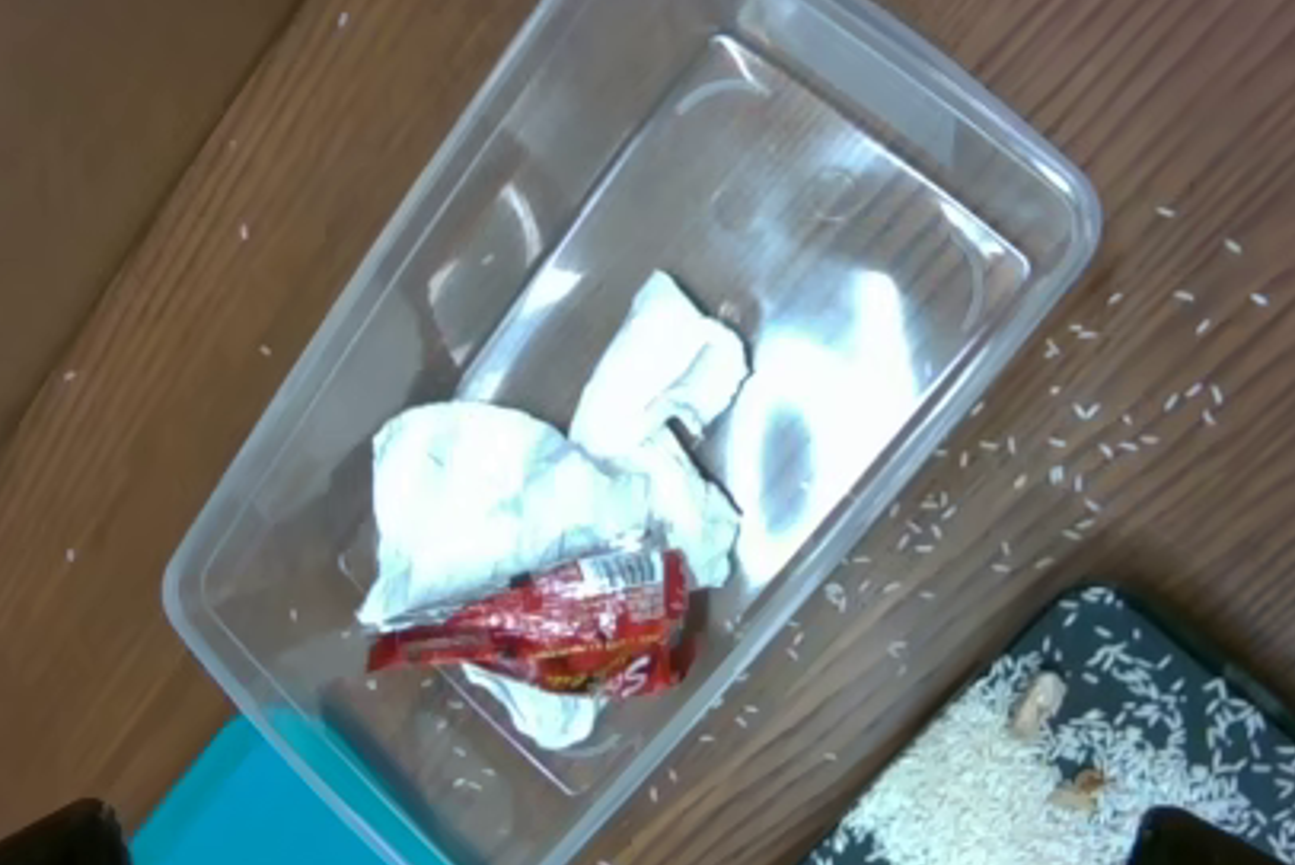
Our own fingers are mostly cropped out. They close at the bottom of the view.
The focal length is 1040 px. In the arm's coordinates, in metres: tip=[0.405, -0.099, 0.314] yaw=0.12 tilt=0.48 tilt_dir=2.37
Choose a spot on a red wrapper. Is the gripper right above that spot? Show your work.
Red wrapper: pixel (572, 630)
Going straight down, the gripper lands at: (884, 523)
Gap right in the image: about -0.118 m
Gap up in the image: about -0.044 m
Image right, in the arm's axes = (cos(yaw), sin(yaw)) = (cos(0.12), sin(0.12)) = (0.993, 0.120)
Image up, in the arm's axes = (-sin(yaw), cos(yaw)) = (-0.120, 0.993)
Move = gap right * image right + gap up * image up = -0.118 * (0.993, 0.120) + (-0.044) * (-0.120, 0.993) = (-0.112, -0.058) m
Goal = tip + move = (0.405, -0.099) + (-0.112, -0.058) = (0.293, -0.157) m
Distance to move = sqrt((-0.112)^2 + (-0.058)^2) = 0.126 m
Lined up (within 0.02 m)? 0.126 >= 0.02, so no
